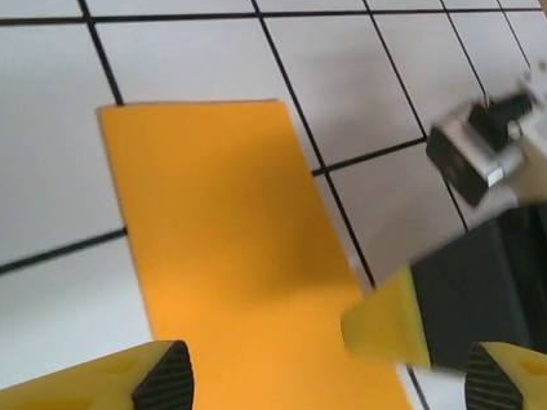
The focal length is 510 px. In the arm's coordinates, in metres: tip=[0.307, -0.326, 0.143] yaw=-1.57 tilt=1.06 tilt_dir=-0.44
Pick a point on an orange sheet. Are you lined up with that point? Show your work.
Orange sheet: pixel (244, 273)
Going straight down, the gripper lands at: (112, 395)
Offset right in the image ≈ 0.051 m
Offset up in the image ≈ 0.055 m
Image right, in the arm's axes = (cos(yaw), sin(yaw)) = (cos(-1.57), sin(-1.57)) = (0.001, -1.000)
Image up, in the arm's axes = (-sin(yaw), cos(yaw)) = (1.000, 0.001)
Move = offset right · image right + offset up · image up = 0.051 · (0.001, -1.000) + 0.055 · (1.000, 0.001) = (0.055, -0.051) m
Goal = tip + move = (0.307, -0.326) + (0.055, -0.051) = (0.362, -0.377) m
Length of the move = √(0.055² + (-0.051)²) = 0.075 m
Lined up (within 0.02 m)? 0.075 ≥ 0.02, so no
